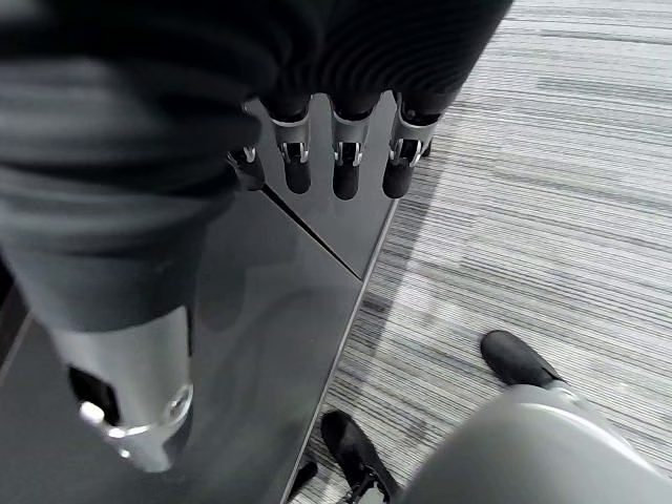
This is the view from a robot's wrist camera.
Of the spot at 595,301 and the spot at 206,266, nearest the camera position is the spot at 206,266.
Along the camera's viewing axis, the spot at 64,305 is 0.06 m out.
The z-distance from the camera to the spot at 436,423 is 0.57 m.
The segment joining the spot at 586,282 and the spot at 64,305 has a length of 0.69 m.
From where the picture was taken, the spot at 359,129 is about 0.13 m away.
